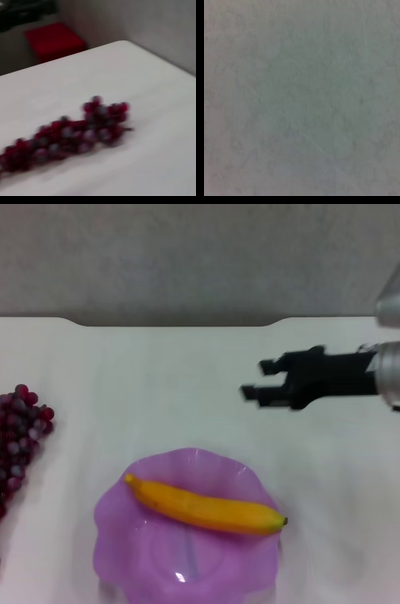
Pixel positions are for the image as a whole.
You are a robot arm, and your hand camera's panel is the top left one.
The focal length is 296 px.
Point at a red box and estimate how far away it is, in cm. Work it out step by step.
Location: (54, 39)
Endpoints: (31, 48), (76, 34)
Apparent size = sqrt((76 - 31)^2 + (48 - 34)^2) = 47 px
Actual size ≈ 19.4 cm
Distance from the camera = focal length * actual size / apparent size = 296 * 19.4 / 47 = 122.2 cm
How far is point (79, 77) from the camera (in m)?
0.720
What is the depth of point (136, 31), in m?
0.828
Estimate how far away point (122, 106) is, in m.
0.501
